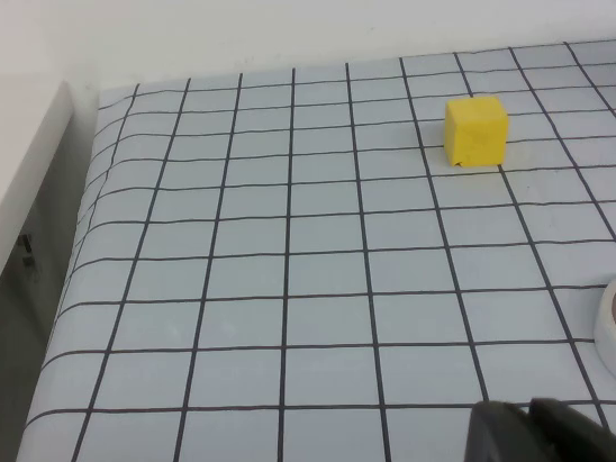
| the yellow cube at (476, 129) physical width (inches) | 1.6 |
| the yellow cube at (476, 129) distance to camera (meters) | 0.464 |
